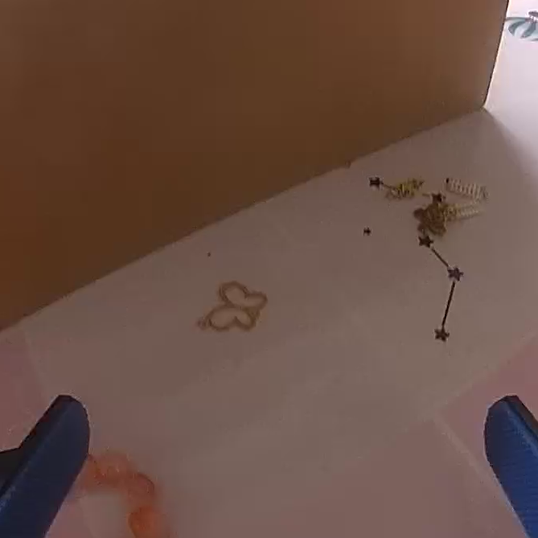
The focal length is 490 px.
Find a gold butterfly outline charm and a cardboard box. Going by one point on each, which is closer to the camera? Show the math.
Gold butterfly outline charm: at (238, 310), depth ~ 15.5 cm
Cardboard box: at (104, 70), depth ~ 11.0 cm
Compare the depths: 11.0 < 15.5
Closer to the camera: cardboard box
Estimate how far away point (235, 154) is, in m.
0.158
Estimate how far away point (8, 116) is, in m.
0.104
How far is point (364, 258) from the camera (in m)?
0.165
